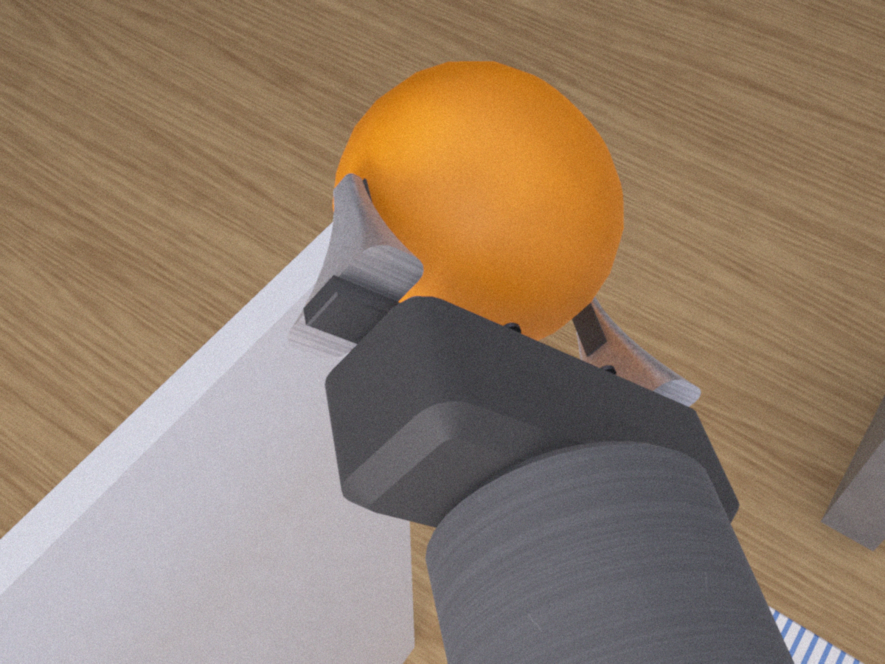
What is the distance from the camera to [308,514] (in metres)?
0.66

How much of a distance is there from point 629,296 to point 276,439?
1.03 meters

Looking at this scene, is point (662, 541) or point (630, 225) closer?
point (662, 541)

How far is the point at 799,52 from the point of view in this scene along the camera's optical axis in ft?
6.14

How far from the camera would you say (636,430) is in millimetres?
220

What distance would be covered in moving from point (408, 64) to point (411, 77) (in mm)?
1639

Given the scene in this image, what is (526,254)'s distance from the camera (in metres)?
0.24

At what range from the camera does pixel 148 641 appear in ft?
1.79

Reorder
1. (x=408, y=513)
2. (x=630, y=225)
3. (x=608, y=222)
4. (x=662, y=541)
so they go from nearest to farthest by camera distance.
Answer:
1. (x=662, y=541)
2. (x=408, y=513)
3. (x=608, y=222)
4. (x=630, y=225)

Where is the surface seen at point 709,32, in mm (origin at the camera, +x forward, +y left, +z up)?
(1905, -534, 599)

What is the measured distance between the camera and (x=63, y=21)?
1.90m

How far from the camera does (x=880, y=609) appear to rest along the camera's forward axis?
47.76 inches

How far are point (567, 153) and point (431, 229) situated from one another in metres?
0.04

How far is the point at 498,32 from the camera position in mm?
1896

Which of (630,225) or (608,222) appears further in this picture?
(630,225)

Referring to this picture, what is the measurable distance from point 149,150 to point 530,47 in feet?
2.47

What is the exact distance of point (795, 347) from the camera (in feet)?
4.76

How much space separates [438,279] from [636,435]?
2.47 inches

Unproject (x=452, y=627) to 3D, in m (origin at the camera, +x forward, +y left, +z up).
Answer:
(0.185, -0.002, -0.057)

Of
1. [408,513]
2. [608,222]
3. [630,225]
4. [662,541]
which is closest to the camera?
[662,541]

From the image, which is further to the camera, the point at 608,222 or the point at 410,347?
the point at 608,222

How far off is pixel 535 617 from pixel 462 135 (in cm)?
12.0

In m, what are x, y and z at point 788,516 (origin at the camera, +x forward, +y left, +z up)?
(1.287, -0.467, -0.249)
